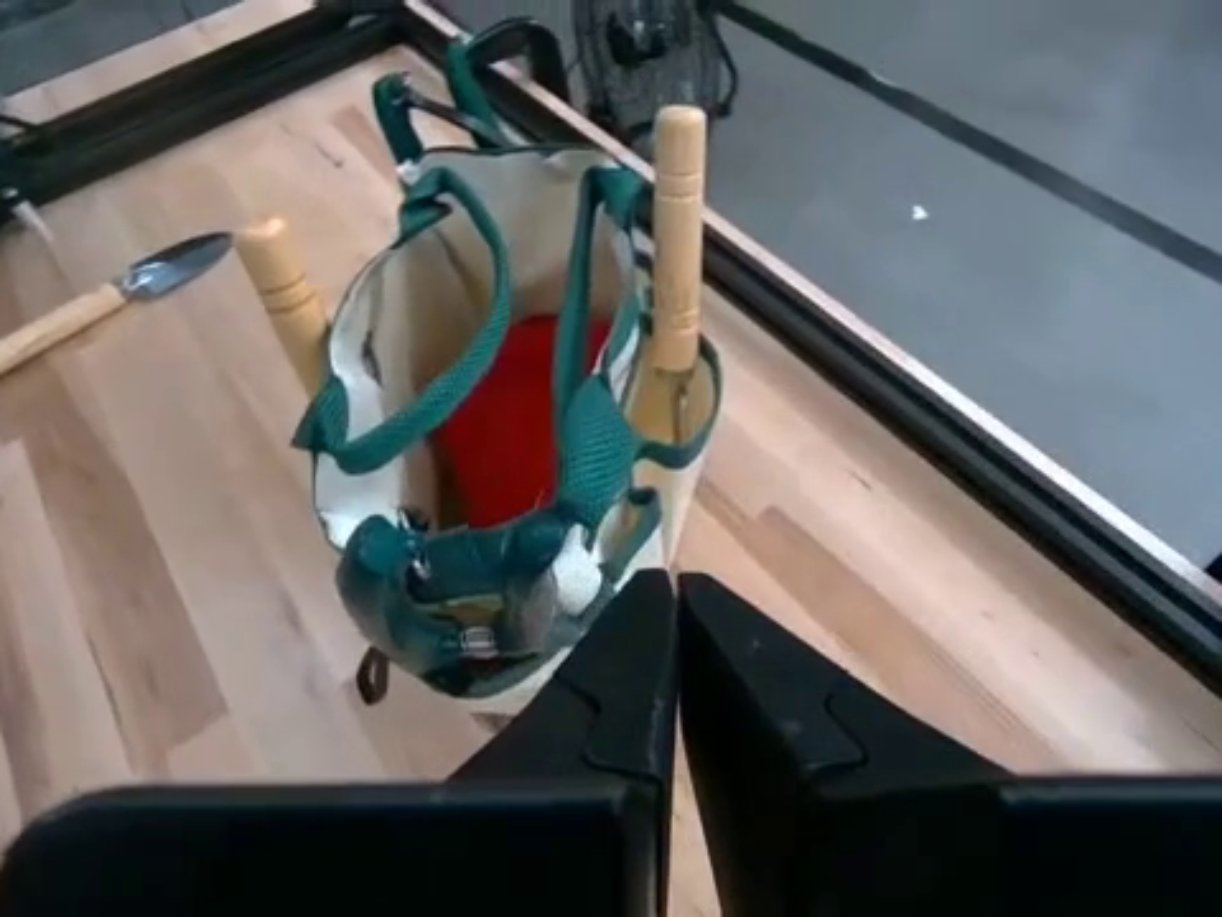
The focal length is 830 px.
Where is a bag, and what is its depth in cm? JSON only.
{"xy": [474, 599], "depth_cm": 21.3}
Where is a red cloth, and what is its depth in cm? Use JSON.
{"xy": [497, 436], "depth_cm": 34.5}
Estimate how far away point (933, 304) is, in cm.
158.3
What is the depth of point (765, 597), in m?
0.358
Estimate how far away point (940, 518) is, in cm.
37.1
